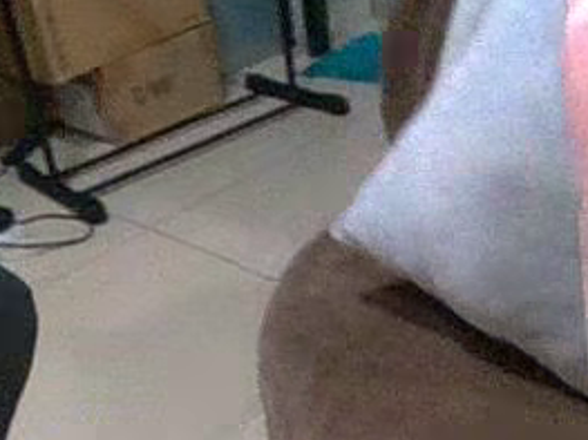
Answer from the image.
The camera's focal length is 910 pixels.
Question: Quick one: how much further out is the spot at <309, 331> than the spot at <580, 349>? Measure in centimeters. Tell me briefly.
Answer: Around 16.6 cm deeper.

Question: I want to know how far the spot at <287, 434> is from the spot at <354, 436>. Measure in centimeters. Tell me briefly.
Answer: ~7.0 cm

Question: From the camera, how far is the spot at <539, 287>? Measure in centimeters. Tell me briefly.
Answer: About 57.3 cm from the camera.

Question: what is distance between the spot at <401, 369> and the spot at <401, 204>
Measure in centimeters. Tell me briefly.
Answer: My estimate is 12.0 cm.

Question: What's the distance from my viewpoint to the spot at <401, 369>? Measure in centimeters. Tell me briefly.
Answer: Looks like 65.5 cm.

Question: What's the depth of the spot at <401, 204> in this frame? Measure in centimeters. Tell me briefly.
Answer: Around 63.9 cm.

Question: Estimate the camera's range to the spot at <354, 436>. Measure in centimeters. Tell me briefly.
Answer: That's 62.0 cm.

